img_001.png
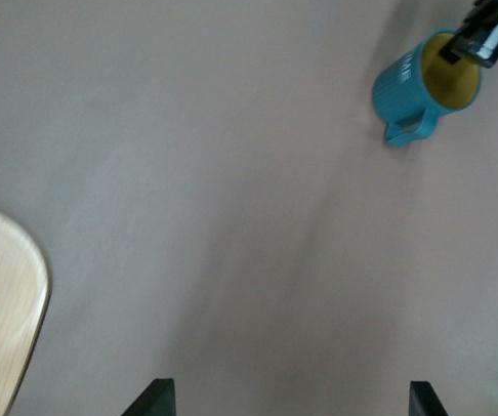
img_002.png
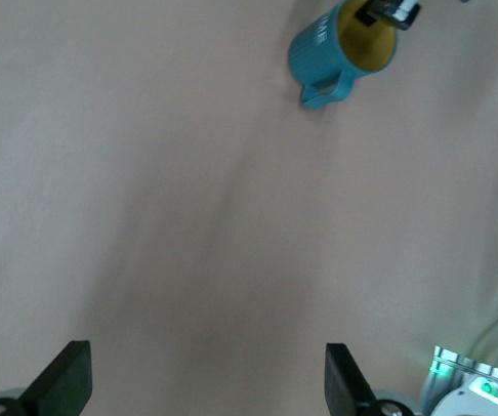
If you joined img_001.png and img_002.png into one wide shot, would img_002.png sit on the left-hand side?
No.
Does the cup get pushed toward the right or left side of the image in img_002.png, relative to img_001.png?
Left.
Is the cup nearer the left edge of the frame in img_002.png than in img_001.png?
Yes.
